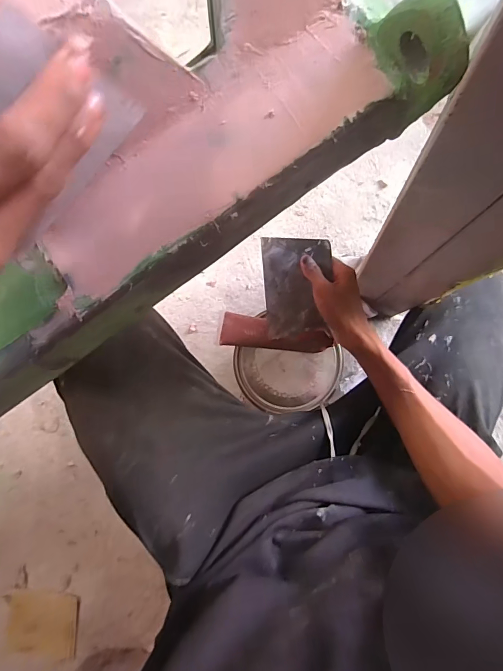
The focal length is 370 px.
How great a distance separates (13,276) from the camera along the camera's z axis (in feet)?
0.74

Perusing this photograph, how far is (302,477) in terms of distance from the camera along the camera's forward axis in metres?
0.46

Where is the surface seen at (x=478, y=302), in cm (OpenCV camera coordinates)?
(30.2, -4.5, 47.0)

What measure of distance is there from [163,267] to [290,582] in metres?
0.38

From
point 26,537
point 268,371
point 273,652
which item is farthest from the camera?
point 26,537

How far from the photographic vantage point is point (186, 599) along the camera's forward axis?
0.43m

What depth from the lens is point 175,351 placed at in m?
0.45

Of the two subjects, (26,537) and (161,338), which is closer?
(161,338)

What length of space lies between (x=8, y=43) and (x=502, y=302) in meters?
0.56

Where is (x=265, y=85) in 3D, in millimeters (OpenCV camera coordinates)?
(8, -144, 200)

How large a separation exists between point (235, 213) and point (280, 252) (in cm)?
30.7

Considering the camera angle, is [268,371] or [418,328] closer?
[418,328]

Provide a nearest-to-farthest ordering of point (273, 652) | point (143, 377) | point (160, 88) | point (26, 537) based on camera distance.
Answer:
point (160, 88)
point (273, 652)
point (143, 377)
point (26, 537)

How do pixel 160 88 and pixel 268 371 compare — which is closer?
pixel 160 88

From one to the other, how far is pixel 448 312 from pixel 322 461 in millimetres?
258

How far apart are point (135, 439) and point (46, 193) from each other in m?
0.30

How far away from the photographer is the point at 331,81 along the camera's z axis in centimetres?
19.7

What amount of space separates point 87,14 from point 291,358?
0.46 metres

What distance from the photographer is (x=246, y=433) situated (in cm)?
45.9

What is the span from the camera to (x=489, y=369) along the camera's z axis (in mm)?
450

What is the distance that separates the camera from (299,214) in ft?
2.53

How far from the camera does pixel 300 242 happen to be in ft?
1.67

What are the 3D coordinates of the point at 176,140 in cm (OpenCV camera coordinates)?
(-4.3, -11.3, 20.7)
